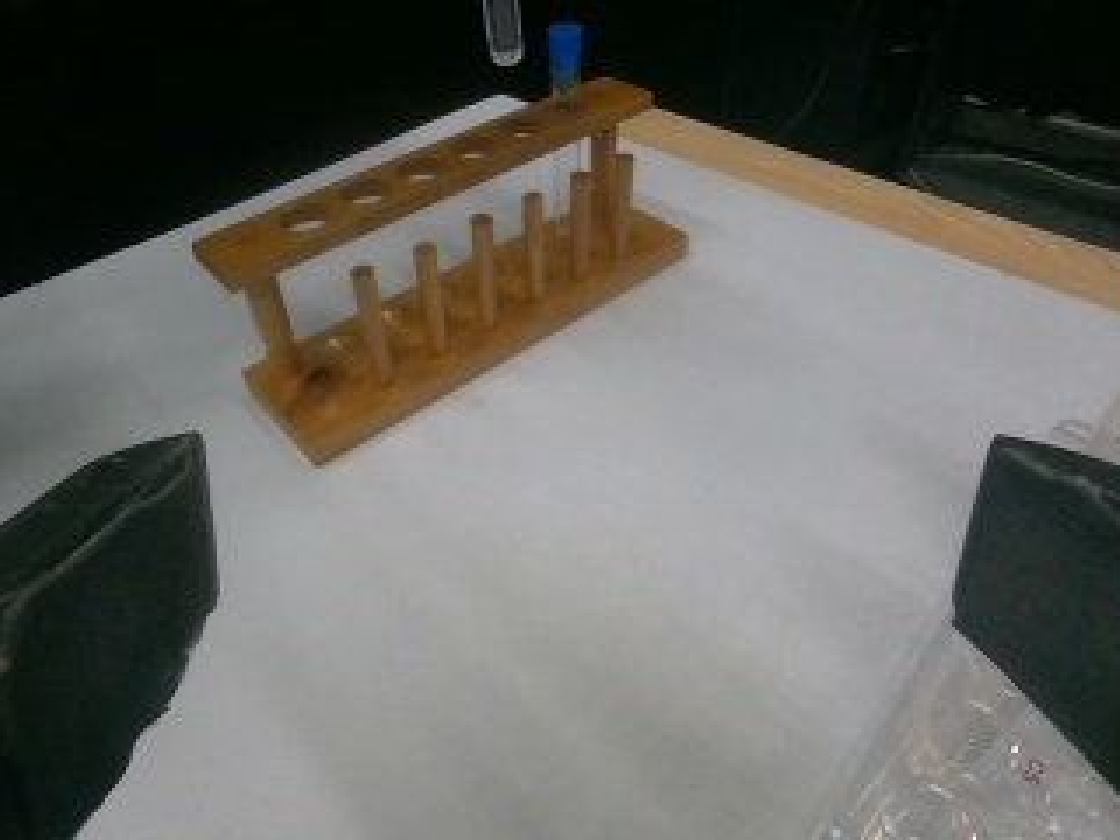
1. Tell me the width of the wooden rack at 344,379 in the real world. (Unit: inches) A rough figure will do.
4 in
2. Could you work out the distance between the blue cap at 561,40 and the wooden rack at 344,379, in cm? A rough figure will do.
19 cm
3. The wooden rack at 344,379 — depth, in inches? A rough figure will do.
14 in
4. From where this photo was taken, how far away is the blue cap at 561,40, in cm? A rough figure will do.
36 cm
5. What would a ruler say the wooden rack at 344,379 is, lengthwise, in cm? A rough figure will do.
19 cm
